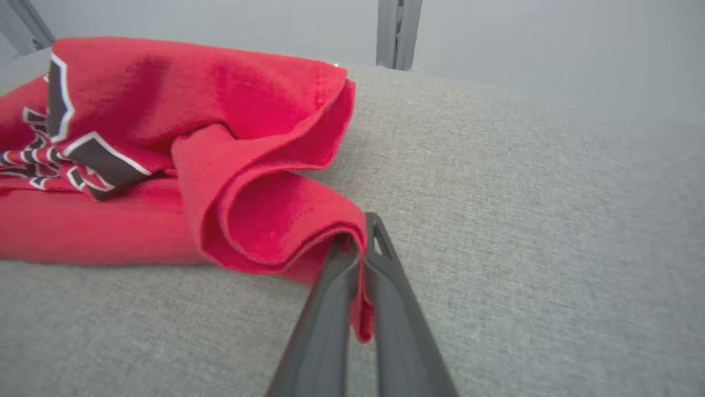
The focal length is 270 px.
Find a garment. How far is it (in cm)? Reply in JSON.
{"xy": [147, 180], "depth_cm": 14.6}
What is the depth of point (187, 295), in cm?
12.5
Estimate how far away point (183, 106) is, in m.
0.130
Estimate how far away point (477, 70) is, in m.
0.524
